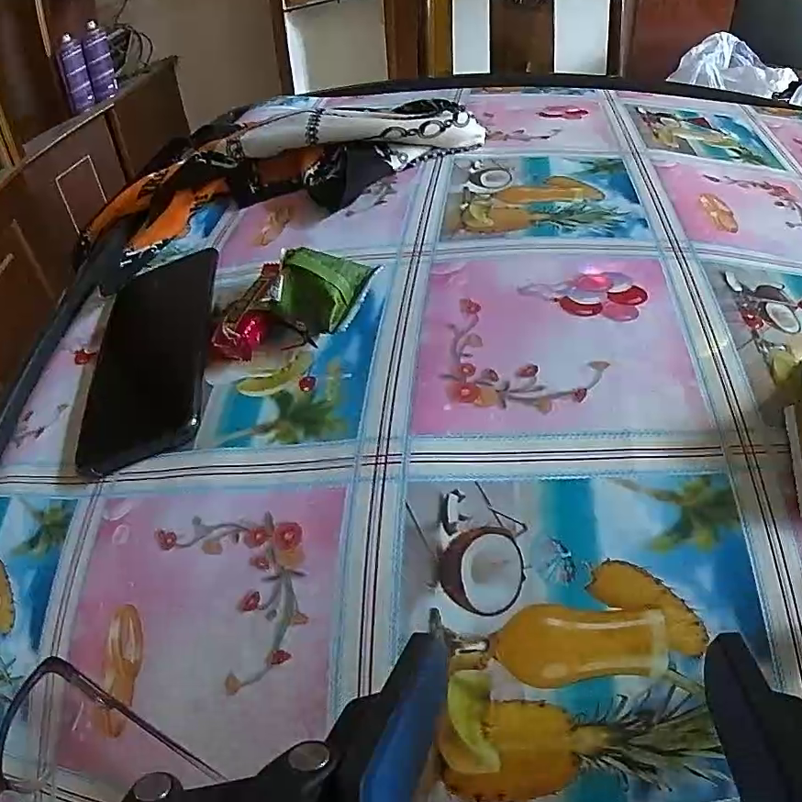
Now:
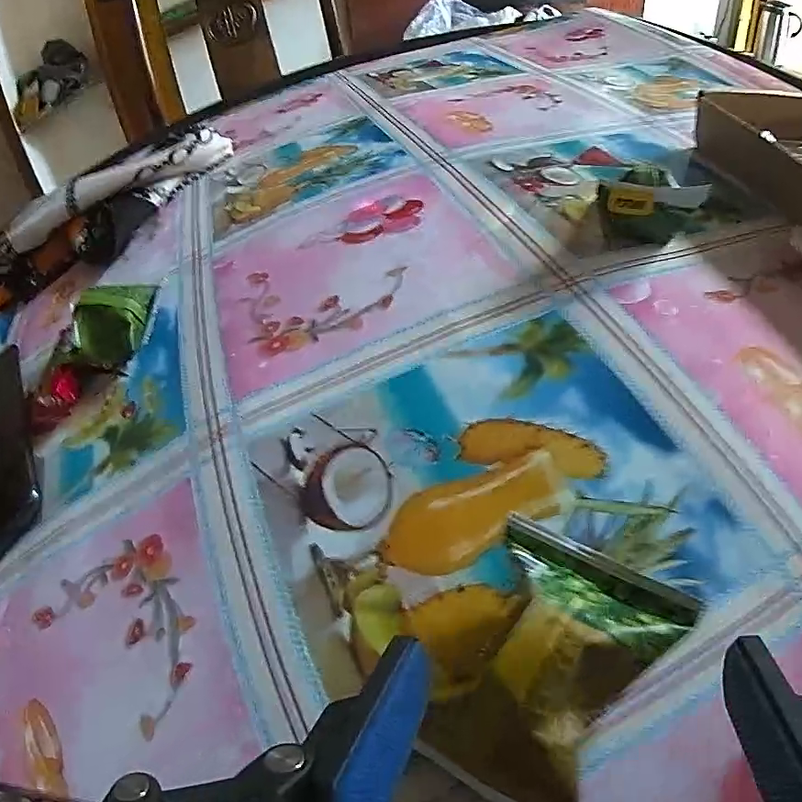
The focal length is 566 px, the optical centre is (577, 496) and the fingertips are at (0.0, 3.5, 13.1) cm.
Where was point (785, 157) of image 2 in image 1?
out of view
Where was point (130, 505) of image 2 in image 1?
[282, 482]
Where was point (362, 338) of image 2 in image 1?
[546, 425]
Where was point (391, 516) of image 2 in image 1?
[510, 615]
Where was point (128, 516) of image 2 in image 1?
[276, 491]
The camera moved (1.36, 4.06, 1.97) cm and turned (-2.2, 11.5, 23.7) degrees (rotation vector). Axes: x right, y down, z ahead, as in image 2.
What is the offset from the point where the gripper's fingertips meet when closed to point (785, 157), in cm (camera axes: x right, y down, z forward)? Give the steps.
In image 1: out of view, so can't triangulate
Depth ≈ 23.9 cm
Right of the camera ≈ 10.8 cm
Down from the camera ≈ -17.5 cm
Offset = (right, down, depth) - fingertips = (10.8, -17.5, 23.9) - (0.0, 3.5, 13.1) = (10.8, -21.0, 10.8) cm
Between the fingers? no
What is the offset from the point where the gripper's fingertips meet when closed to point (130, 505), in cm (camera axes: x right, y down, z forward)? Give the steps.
In image 1: (282, 482)
Lens distortion: too large to triangulate
Depth ≈ 16.0 cm
Right of the camera ≈ -16.4 cm
Down from the camera ≈ 0.3 cm
Offset = (right, down, depth) - fingertips = (-16.4, 0.3, 16.0) - (0.0, 3.5, 13.1) = (-16.4, -3.2, 2.9) cm
Between the fingers? no
